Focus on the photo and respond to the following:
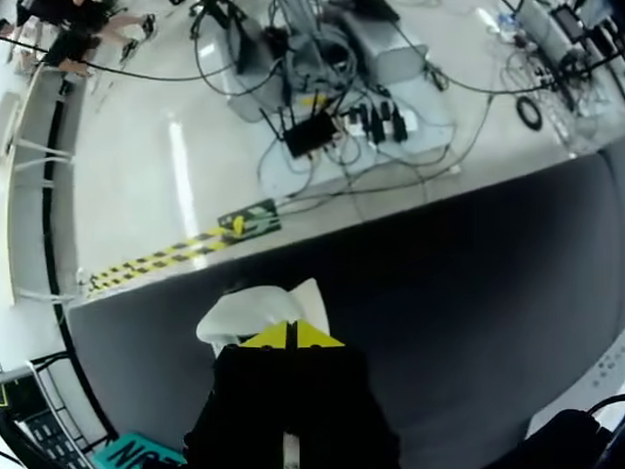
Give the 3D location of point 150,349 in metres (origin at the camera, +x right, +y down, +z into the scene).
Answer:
(-0.252, 0.186, 0.300)

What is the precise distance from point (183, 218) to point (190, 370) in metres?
1.04

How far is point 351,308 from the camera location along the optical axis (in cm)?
24.2

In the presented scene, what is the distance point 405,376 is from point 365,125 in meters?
0.84

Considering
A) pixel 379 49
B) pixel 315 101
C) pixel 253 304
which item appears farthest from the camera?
pixel 315 101

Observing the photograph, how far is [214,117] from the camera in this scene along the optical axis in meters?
1.12

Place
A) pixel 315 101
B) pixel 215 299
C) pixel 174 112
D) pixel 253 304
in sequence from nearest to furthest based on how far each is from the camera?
pixel 253 304, pixel 215 299, pixel 315 101, pixel 174 112

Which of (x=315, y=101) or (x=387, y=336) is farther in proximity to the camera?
(x=315, y=101)

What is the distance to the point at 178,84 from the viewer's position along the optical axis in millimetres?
1196

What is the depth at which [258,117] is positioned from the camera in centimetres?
91.7

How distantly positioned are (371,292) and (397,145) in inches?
30.13

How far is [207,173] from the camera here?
112.2 cm

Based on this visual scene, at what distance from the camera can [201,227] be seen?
3.696 feet

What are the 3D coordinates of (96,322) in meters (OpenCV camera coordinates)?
(-0.436, 0.187, 0.337)

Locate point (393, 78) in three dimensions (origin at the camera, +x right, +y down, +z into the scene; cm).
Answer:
(33.9, -61.7, 81.2)

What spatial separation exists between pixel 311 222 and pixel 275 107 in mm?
486

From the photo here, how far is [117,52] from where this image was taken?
4.721 feet

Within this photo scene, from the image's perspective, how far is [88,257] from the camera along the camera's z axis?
1381mm

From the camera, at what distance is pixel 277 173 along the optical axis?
949 mm

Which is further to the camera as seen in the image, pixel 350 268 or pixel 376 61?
pixel 376 61

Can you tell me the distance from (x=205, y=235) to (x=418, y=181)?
0.99 meters

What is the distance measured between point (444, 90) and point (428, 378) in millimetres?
1162

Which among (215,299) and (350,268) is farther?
(215,299)
